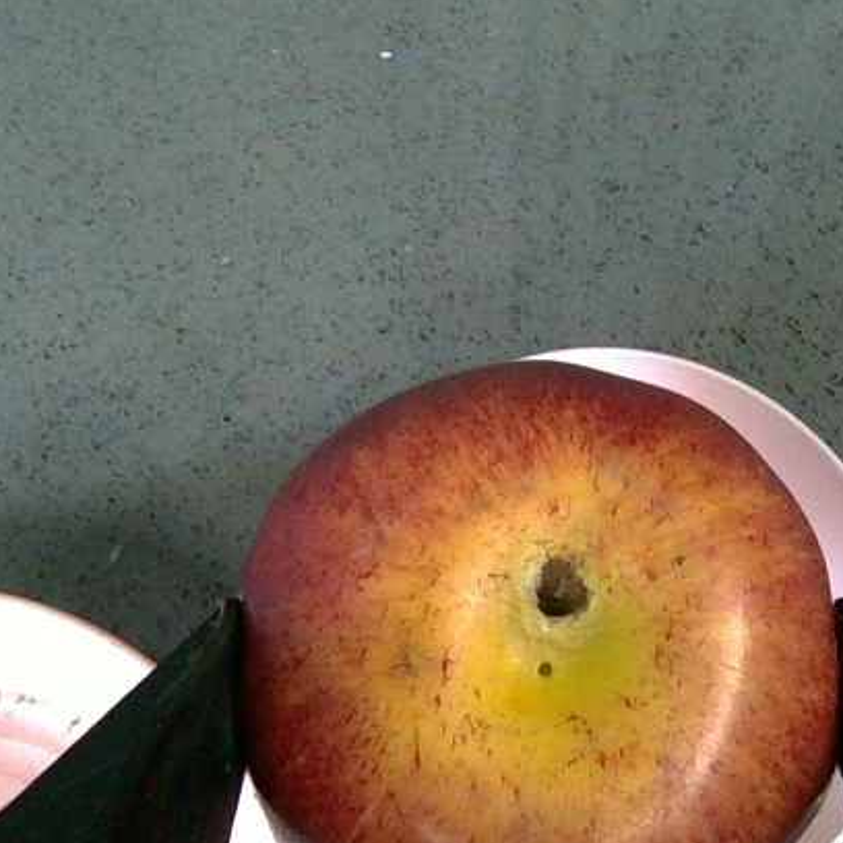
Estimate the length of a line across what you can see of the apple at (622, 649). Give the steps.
True size ≈ 6.4 cm
Endpoints: (246, 657), (834, 645)
Apparent size = √((834 − 246)² + (657 − 645)²) = 588 px
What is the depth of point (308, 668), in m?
0.08
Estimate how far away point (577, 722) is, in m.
0.08
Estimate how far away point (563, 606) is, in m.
0.09
